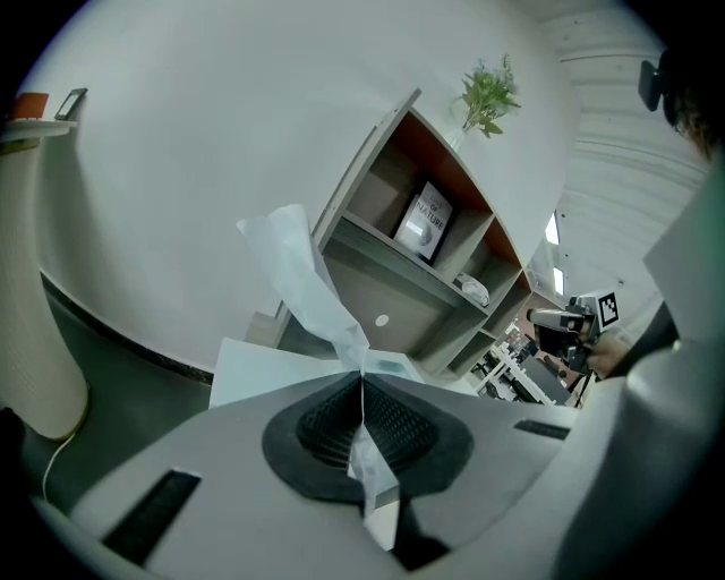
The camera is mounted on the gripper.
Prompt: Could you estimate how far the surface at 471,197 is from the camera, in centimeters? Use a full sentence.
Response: The surface at 471,197 has a depth from the camera of 34.0 centimeters.

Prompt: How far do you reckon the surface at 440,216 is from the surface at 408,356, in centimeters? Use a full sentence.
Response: The surface at 408,356 lies at a distance from the surface at 440,216 of about 57.6 centimeters.

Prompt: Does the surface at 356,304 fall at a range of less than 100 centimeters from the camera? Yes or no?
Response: Yes

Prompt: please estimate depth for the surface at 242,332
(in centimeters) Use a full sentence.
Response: From where the picture was taken, the surface at 242,332 is about 44.9 centimeters away.

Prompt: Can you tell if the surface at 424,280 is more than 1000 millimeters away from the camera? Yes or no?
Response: No

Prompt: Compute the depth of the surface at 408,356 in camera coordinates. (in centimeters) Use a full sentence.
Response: Measured from the camera, the surface at 408,356 is 72.1 centimeters away.

